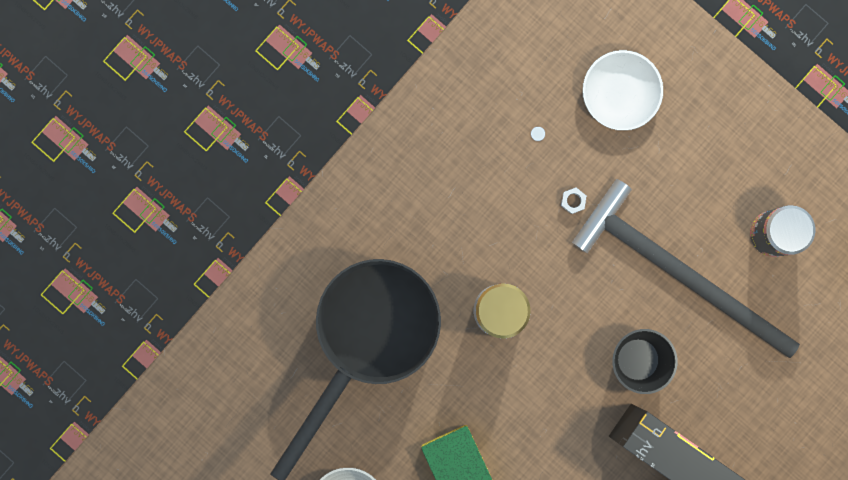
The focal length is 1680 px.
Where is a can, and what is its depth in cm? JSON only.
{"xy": [782, 231], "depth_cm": 225.8}
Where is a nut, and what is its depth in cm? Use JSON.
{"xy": [567, 206], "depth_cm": 236.4}
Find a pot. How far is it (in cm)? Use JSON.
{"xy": [368, 336], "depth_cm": 237.0}
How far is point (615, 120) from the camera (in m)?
2.374
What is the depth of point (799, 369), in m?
2.373
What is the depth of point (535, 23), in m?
2.391
